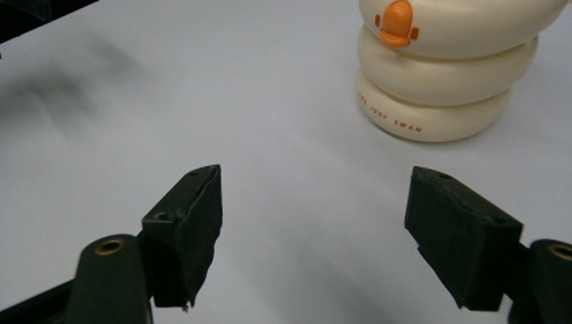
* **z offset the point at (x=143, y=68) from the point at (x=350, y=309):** 179mm.
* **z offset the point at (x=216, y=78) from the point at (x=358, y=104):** 56mm.
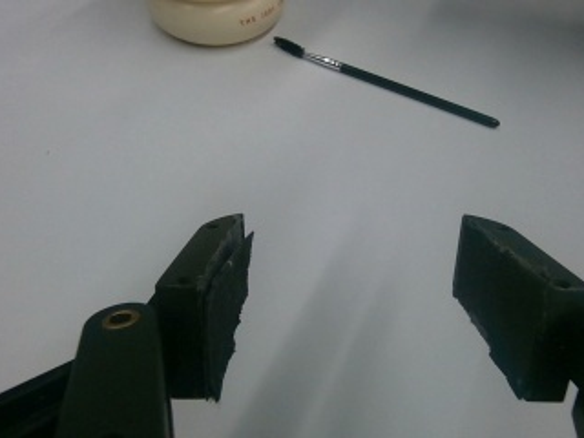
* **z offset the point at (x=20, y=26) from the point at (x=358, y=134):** 54mm.
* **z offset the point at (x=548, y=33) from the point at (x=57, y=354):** 136mm.
